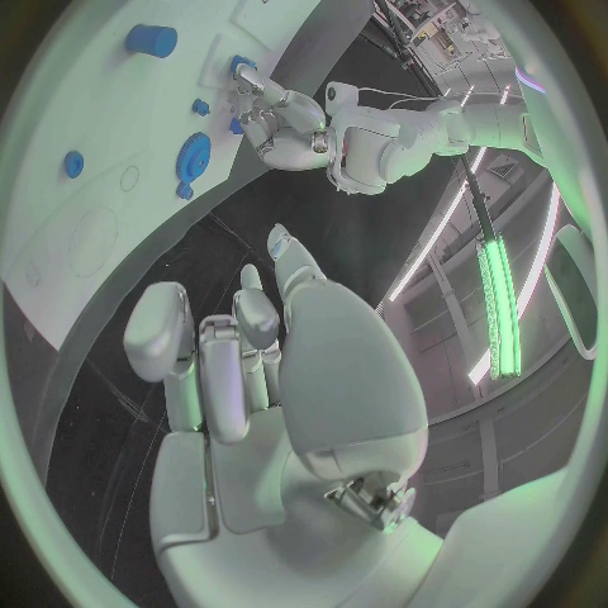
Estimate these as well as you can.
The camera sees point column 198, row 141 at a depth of 158 millimeters.
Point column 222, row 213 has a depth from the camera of 798 millimeters.
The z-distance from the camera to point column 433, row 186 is 937 millimeters.
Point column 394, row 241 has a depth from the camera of 1102 millimeters.
